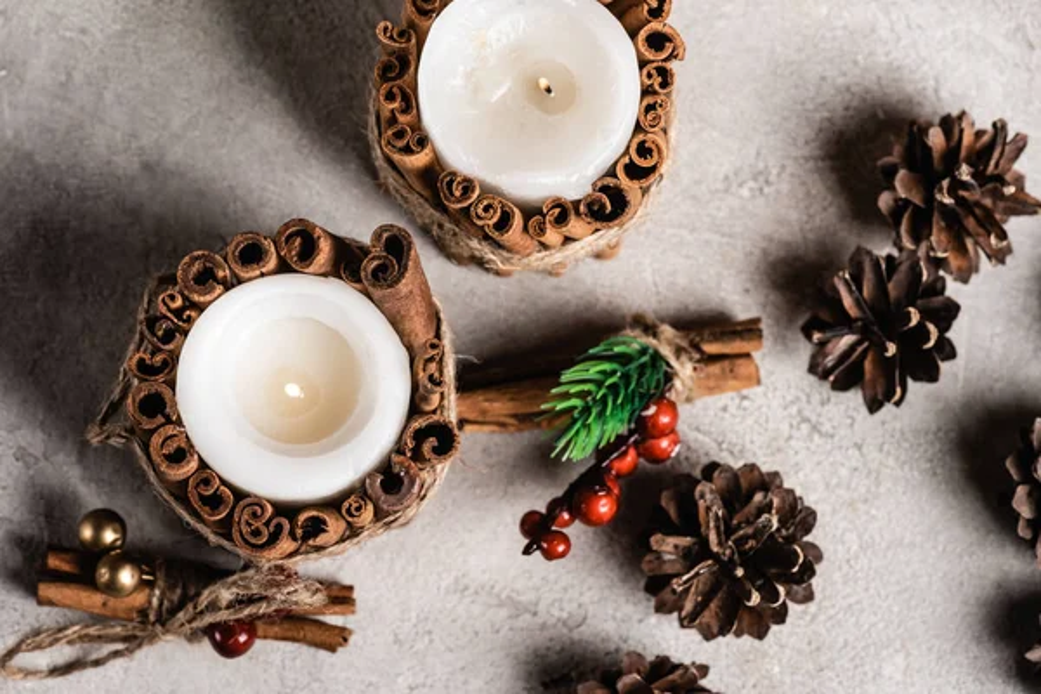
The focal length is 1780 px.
### Depth estimate for the candle holder with cinnamon sticks seen at (189,469), please.
a. 49.9 cm b. 95.1 cm c. 13.8 cm d. 26.2 cm
a.

### Could you tell me how far apart the green pine sprig seen at (604,394) and the pine cone seen at (731,552) really are?
a. 6.4 cm b. 4.5 cm
a.

### What is the true 3D distance from the white candle seen at (294,387) to the candle holder with cinnamon sticks seen at (189,469)?
a. 8.3 cm b. 5.9 cm c. 4.2 cm
c.

### Depth reading at the cinnamon stick seen at (137,604)?
a. 228.6 cm b. 463.7 cm c. 55.5 cm d. 112.7 cm
c.

### Point (1040,99) and the cinnamon stick seen at (137,604): distance?
a. 34.1 cm b. 21.4 cm
a.

